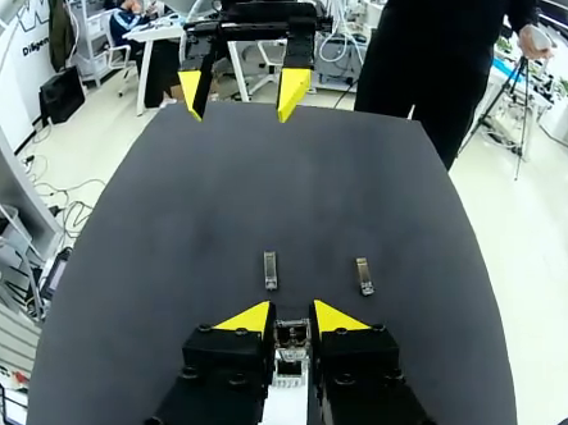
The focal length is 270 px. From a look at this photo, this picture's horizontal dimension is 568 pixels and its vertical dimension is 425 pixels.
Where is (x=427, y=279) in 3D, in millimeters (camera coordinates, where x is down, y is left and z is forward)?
(96, -199, 333)

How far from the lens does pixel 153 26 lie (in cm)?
166.1

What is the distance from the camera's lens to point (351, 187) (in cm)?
44.7

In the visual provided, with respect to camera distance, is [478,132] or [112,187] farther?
[478,132]

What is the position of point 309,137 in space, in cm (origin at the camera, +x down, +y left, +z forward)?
(-15.2, -5.1, 53.4)

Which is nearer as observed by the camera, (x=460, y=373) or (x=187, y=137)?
(x=460, y=373)

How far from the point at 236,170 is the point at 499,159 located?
2569 mm

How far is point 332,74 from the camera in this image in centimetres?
224.9

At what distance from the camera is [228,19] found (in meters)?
0.194

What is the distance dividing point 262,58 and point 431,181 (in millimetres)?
2268

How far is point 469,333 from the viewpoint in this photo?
275 millimetres

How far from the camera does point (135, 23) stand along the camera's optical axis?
1.914 metres

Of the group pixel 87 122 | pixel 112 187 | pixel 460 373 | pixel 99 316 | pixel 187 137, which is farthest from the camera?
pixel 87 122

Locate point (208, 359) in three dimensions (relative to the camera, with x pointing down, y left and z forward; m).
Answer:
(0.051, 0.027, 0.083)

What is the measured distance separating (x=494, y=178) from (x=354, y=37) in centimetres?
176.7

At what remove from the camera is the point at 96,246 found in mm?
356

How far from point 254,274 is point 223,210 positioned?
0.119 meters

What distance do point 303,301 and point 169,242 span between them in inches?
8.10

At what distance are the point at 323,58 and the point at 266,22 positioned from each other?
7.602ft

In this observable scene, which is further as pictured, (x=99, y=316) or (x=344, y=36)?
(x=344, y=36)

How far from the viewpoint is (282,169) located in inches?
18.52

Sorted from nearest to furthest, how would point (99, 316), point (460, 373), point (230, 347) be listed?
point (230, 347) < point (460, 373) < point (99, 316)

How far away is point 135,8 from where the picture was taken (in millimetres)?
1963
